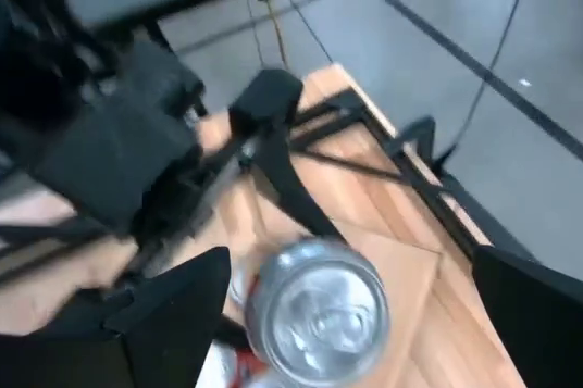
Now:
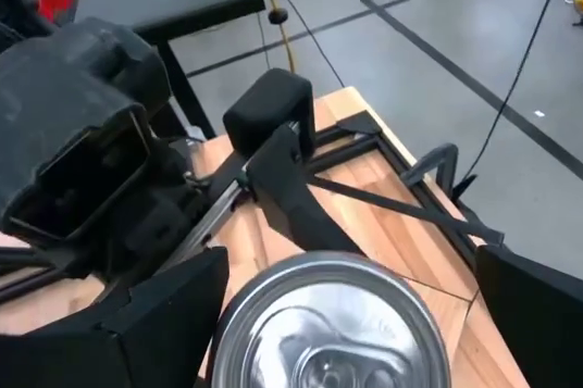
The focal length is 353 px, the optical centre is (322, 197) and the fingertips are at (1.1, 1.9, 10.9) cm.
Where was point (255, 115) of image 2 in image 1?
[256, 113]
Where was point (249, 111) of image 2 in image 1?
[251, 108]
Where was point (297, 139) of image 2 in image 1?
[283, 119]
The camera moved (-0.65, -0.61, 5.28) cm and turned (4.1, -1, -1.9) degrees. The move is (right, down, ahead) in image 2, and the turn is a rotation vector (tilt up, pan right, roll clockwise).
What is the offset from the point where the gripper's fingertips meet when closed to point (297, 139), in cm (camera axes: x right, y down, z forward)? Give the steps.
In image 1: (283, 119)
Lens distortion: small
Without the rotation = (283, 119) rotated by (-4.1, 1, 1.9) degrees = (292, 144)
Disparity in x = 292 - 297 = -5 px, too small to triangulate
Depth ≈ 15.9 cm
Right of the camera = (x - centre x) · depth / focal length = (297 - 322) · 15.9 / 353 = -1.1 cm
Down from the camera = (y - centre y) · depth / focal length = (139 - 197) · 15.9 / 353 = -2.6 cm
From the fingertips = (right, down, depth) - fingertips = (-1.1, -2.6, 15.9) - (1.1, 1.9, 10.9) = (-2.2, -4.5, 5.0) cm
Would closing now pinch that exact spot? no
